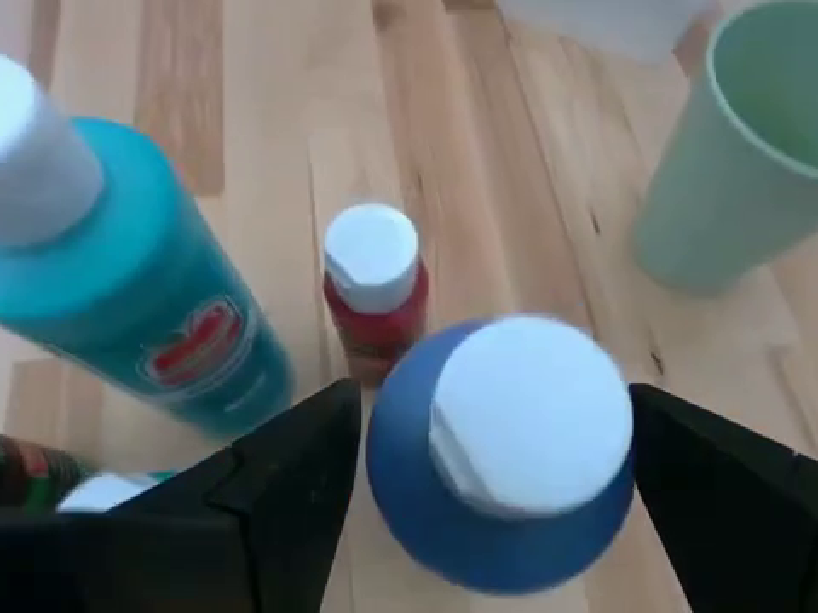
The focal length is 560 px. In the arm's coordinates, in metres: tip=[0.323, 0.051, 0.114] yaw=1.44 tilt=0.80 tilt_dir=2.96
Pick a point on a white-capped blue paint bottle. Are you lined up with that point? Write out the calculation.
White-capped blue paint bottle: pixel (498, 452)
Where the gripper would land if lowered vertically: (498, 403)
Gap right in the picture ≈ -0.005 m
Gap up in the picture ≈ -0.016 m
Picture right, in the arm's axes = (cos(yaw), sin(yaw)) = (cos(1.44), sin(1.44)) = (0.130, 0.991)
Picture up, in the arm's axes = (-sin(yaw), cos(yaw)) = (-0.991, 0.130)
Move = gap right · picture right + gap up · picture up = -0.005 · (0.130, 0.991) + (-0.016) · (-0.991, 0.130) = (0.015, -0.007) m
New position = tip + move = (0.323, 0.051) + (0.015, -0.007) = (0.338, 0.044) m
Length of the move = √(0.015² + (-0.007)²) = 0.017 m
Lined up (within 0.02 m)? 0.017 < 0.02, so yes
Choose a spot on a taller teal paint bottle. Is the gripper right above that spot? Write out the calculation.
Taller teal paint bottle: pixel (86, 271)
Where the gripper would land if lowered vertically: (498, 403)
Gap right in the picture ≈ -0.081 m
Gap up in the picture ≈ 0.023 m
Picture right, in the arm's axes = (cos(yaw), sin(yaw)) = (cos(1.44), sin(1.44)) = (0.130, 0.991)
Picture up, in the arm's axes = (-sin(yaw), cos(yaw)) = (-0.991, 0.130)
Move = gap right · picture right + gap up · picture up = -0.081 · (0.130, 0.991) + 0.023 · (-0.991, 0.130) = (-0.033, -0.077) m
New position = tip + move = (0.323, 0.051) + (-0.033, -0.077) = (0.290, -0.026) m
Length of the move = √((-0.033)² + (-0.077)²) = 0.084 m
Lined up (within 0.02 m)? 0.084 ≥ 0.02, so no
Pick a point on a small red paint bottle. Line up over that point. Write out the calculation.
Small red paint bottle: pixel (372, 285)
Where the gripper would land if lowered vertically: (498, 403)
Gap right in the picture ≈ -0.029 m
Gap up in the picture ≈ 0.042 m
Picture right, in the arm's axes = (cos(yaw), sin(yaw)) = (cos(1.44), sin(1.44)) = (0.130, 0.991)
Picture up, in the arm's axes = (-sin(yaw), cos(yaw)) = (-0.991, 0.130)
Move = gap right · picture right + gap up · picture up = -0.029 · (0.130, 0.991) + 0.042 · (-0.991, 0.130) = (-0.045, -0.023) m
New position = tip + move = (0.323, 0.051) + (-0.045, -0.023) = (0.278, 0.028) m
Length of the move = √((-0.045)² + (-0.023)²) = 0.051 m
Already lined up (within 0.02 m)? 0.051 ≥ 0.02, so no
